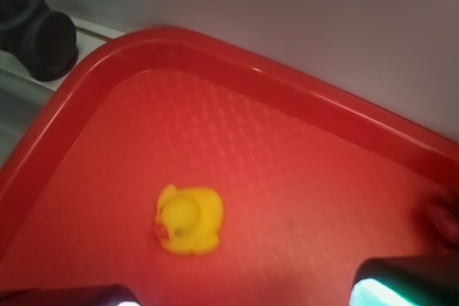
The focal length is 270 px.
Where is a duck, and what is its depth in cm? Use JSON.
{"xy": [188, 220], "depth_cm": 12.2}
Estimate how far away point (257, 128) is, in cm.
15.5
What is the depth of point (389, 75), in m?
0.131
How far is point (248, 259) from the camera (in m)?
0.136
